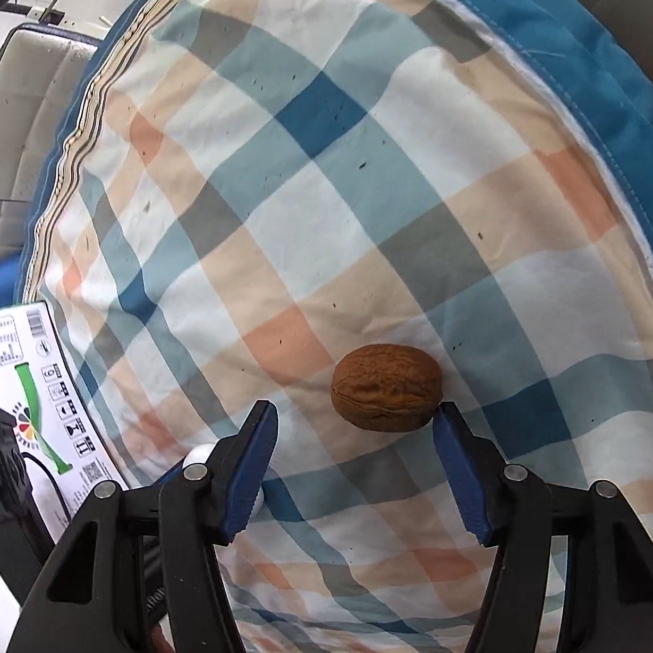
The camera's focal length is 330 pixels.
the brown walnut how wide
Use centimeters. 4.4 centimeters.
